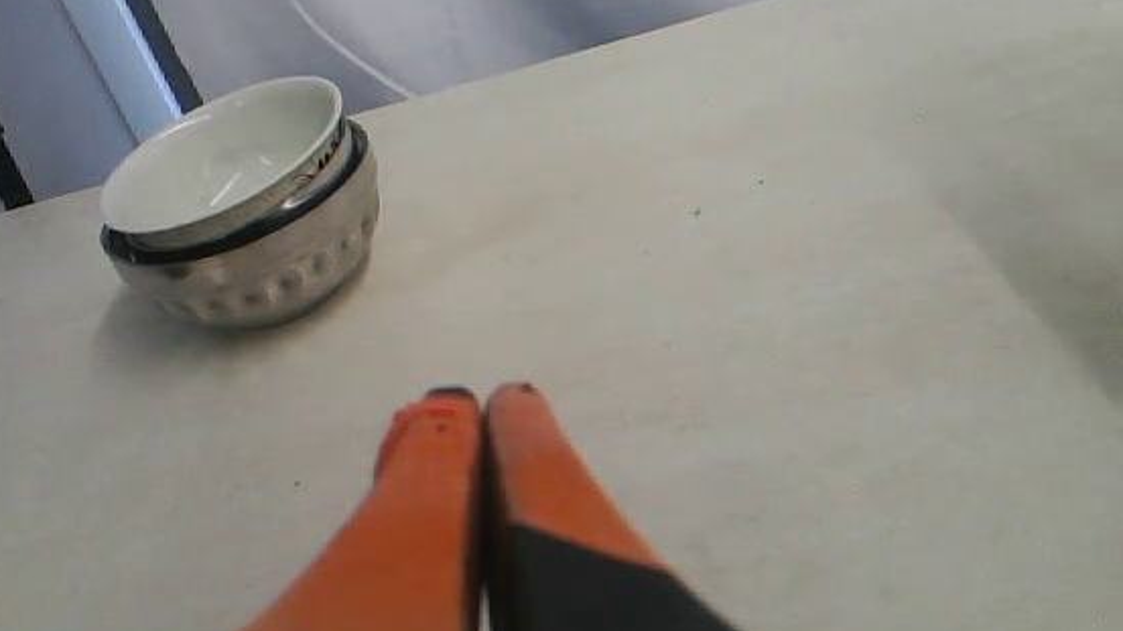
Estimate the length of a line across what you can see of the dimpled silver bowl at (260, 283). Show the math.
Real span ≈ 11.9 cm
Edges: (148, 295), (378, 198)
Span in pixels = √((378 − 148)² + (295 − 198)²) = 250 px
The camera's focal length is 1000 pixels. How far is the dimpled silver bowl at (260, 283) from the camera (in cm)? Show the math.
Depth = focal length × real span ÷ span in pixels = 1000 × 11.9 ÷ 250 = 47.6 cm
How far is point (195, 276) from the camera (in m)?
0.455
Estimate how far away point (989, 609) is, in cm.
28.3
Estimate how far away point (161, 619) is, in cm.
36.7
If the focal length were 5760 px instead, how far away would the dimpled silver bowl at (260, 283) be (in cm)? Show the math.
Depth = focal length × real span ÷ span in pixels = 5760 × 11.9 ÷ 250 = 274.2 cm
